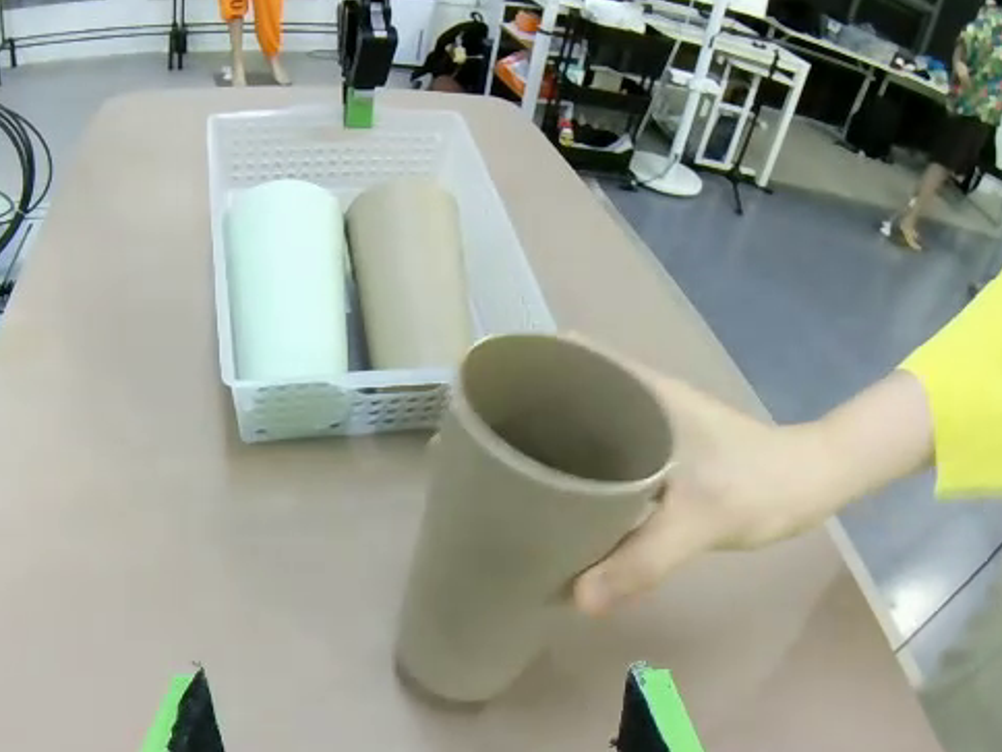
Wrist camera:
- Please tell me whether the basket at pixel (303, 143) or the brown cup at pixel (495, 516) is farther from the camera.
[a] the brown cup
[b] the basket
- [b] the basket
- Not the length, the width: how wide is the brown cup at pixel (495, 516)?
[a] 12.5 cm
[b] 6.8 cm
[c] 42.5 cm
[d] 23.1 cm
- [b] 6.8 cm
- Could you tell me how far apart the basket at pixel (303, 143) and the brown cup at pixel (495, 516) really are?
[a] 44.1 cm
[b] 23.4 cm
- [a] 44.1 cm
